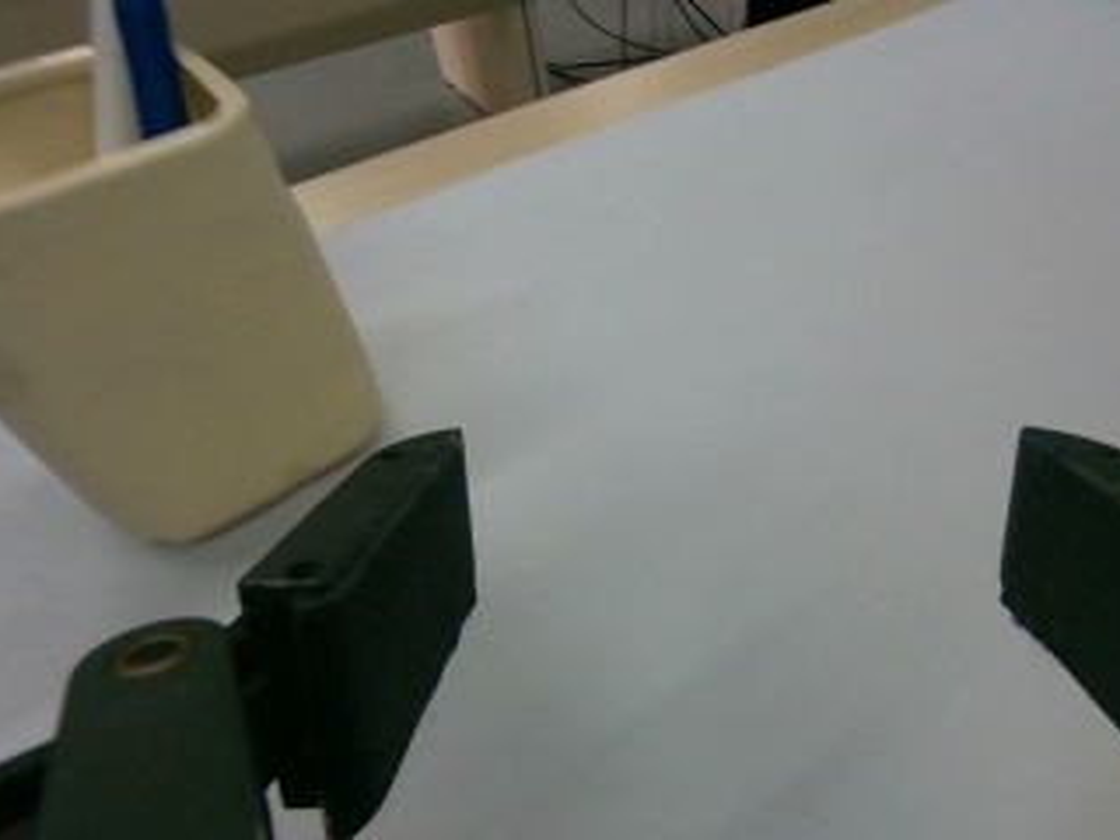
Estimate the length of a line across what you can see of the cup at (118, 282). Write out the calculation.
Real span ≈ 13.1 cm
Edge pixels: (13, 65), (233, 518)
Span in pixels = √((233 - 13)² + (518 - 65)²) = 504 px
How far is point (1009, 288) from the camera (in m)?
0.296
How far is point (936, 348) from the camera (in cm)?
27.4
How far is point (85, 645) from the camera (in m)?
0.205
